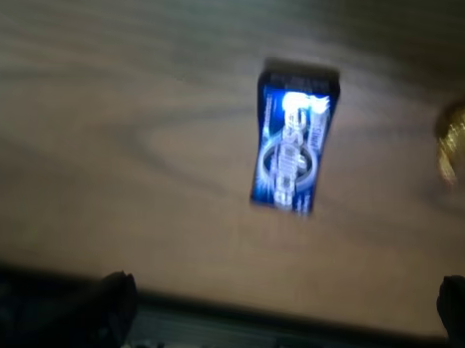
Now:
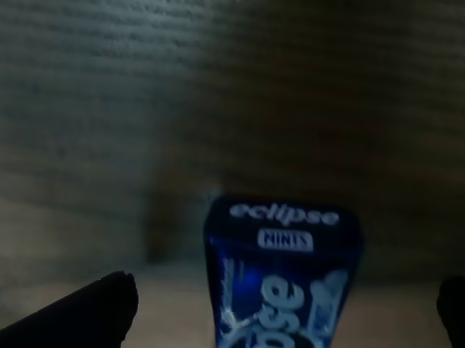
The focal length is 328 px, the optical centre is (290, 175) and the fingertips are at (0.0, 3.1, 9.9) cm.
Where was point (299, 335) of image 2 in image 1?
[302, 147]
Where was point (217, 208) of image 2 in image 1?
[265, 75]
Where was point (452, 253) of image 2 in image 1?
[398, 116]
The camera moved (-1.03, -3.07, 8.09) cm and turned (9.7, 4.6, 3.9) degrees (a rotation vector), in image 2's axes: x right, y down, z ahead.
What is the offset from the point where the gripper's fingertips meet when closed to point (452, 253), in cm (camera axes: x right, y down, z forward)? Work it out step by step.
In image 1: (398, 116)
Lens distortion: small
Corrected for the turn = (398, 116) rotated by (-9.7, -4.6, -3.9) degrees = (366, 167)
Shift in x = 366 - 452 = -86 px
Pixels from centre = 366 - 290 = 76 px
Depth = (focal length × move right - pixels from centre × move ahead) / shift = (328 × (-1.03) - 76 × 8.09) / (-86) = (-337.84 - 614.84) / (-86) = -952.68 / (-86) = 11.1 cm
Right of the camera = (x - centre x) × depth / focal length = (452 - 290) × 11.1 / 328 = 5.5 cm
Down from the camera = (y - centre y) × depth / focal length = (253 - 175) × 11.1 / 328 = 2.6 cm
From the fingertips = (right, down, depth) - fingertips = (5.5, 2.6, 11.1) - (0.0, 3.1, 9.9) = (5.5, -0.5, 1.2) cm
Between the fingers? no
